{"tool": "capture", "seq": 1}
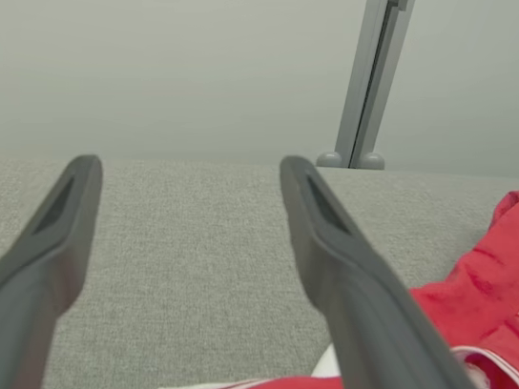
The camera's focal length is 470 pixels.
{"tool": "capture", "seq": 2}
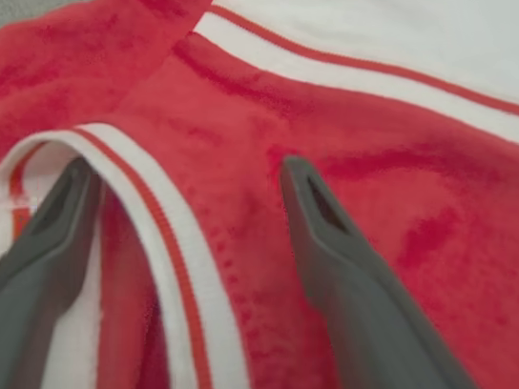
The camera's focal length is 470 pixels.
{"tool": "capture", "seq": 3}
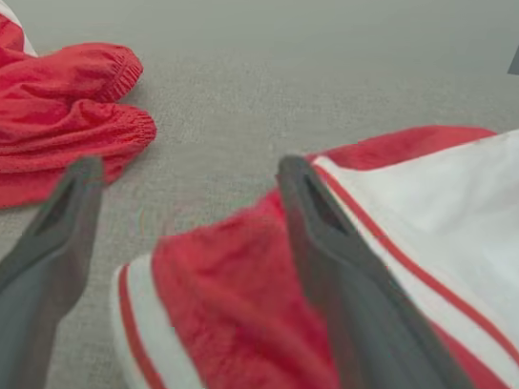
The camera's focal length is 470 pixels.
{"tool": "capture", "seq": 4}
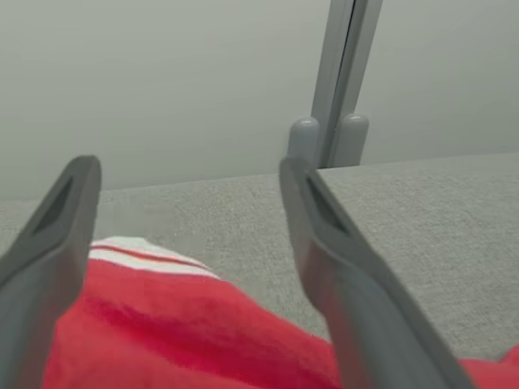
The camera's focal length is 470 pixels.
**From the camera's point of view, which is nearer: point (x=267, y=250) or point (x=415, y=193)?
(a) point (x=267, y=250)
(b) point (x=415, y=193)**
(a)

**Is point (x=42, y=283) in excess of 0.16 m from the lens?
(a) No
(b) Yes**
(a)

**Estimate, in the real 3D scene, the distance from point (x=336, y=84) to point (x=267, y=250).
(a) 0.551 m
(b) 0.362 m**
(b)

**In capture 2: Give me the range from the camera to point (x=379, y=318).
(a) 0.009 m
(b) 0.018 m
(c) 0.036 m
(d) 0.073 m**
(d)

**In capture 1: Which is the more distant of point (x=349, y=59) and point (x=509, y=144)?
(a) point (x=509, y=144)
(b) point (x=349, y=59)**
(a)

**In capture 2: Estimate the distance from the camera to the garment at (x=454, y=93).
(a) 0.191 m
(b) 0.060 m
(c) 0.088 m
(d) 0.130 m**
(d)

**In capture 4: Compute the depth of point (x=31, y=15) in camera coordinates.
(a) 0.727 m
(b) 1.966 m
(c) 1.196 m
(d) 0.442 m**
(d)

